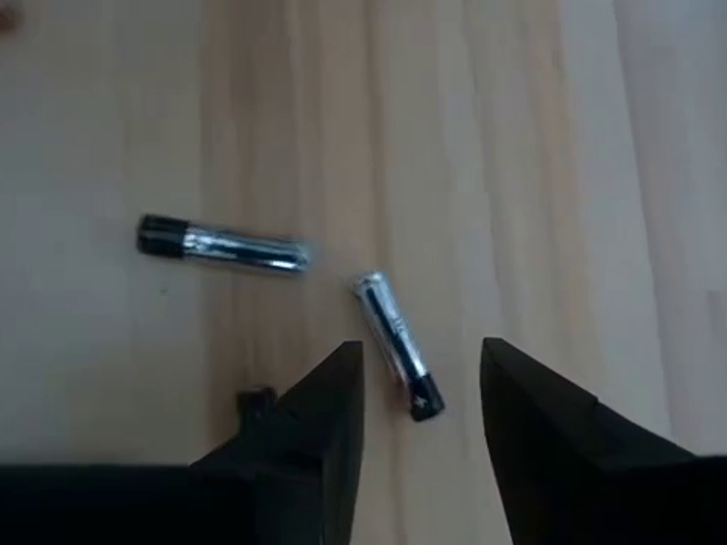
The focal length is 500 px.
Find the distance between the silvery battery @ (396, 344) and the camera. Answer: I'd estimate 13.6 centimeters.
How far back from the lens is the surface at (367, 322)? Answer: About 14.1 centimeters from the camera.
Estimate the distance from the camera to the surface at (578, 309). Answer: 15.9 centimeters from the camera.
